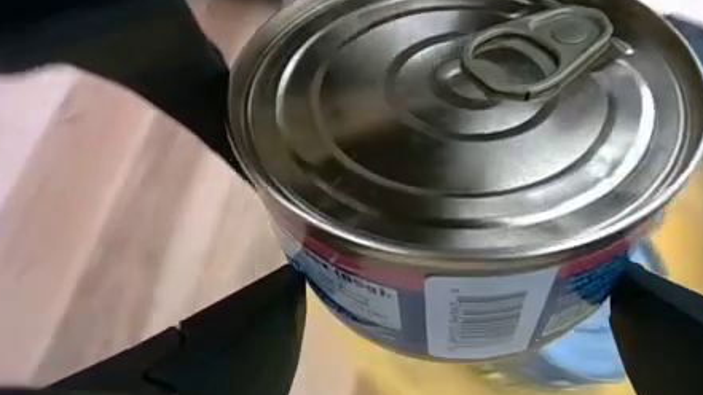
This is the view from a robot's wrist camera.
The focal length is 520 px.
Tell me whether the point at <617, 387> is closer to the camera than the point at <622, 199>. no
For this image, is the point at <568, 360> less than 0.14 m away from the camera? no
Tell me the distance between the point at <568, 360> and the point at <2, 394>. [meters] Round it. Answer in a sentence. Measured in 3D, the distance from the point at <568, 360> to the point at <2, 394> is 0.21 m.
